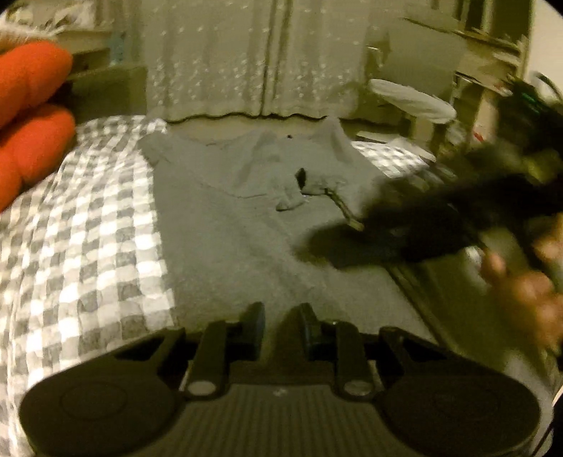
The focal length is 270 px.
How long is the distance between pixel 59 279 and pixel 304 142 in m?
0.35

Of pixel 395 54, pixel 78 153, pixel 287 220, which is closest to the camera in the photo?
pixel 287 220

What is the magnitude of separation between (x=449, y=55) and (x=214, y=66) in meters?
1.48

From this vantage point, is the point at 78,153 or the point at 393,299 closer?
the point at 393,299

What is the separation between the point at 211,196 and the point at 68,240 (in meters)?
0.14

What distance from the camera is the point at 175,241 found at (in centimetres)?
19.5

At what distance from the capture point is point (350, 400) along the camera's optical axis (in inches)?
2.04

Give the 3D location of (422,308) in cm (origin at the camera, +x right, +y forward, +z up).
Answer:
(10.6, 17.3, -5.8)

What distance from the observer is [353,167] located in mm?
328

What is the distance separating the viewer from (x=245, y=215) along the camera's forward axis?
0.736 ft

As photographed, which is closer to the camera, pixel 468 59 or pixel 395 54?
pixel 395 54

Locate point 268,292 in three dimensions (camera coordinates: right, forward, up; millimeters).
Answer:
(-8, 172, -42)

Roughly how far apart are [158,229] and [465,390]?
222mm

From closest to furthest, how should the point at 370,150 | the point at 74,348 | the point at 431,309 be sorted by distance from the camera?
the point at 74,348 < the point at 431,309 < the point at 370,150

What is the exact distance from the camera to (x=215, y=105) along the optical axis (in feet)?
5.39

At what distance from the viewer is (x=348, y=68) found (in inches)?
64.35

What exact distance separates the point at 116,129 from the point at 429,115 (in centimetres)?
132.8

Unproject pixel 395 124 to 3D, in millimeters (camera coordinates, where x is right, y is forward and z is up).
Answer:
(853, 1780, 796)

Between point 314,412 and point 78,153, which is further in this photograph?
point 78,153

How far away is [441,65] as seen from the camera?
1.17 m

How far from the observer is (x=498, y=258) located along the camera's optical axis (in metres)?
0.12

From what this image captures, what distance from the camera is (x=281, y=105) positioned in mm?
1728

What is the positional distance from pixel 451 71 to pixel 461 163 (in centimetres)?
167.9
